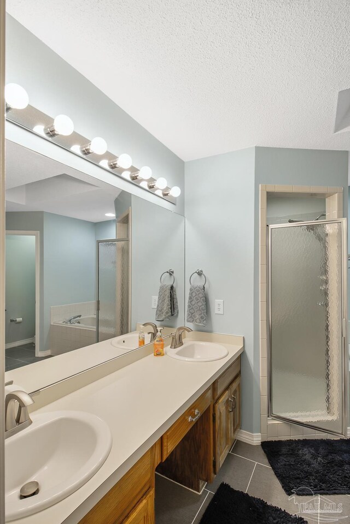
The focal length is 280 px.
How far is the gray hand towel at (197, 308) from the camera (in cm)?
231.6
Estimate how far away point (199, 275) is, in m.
2.426
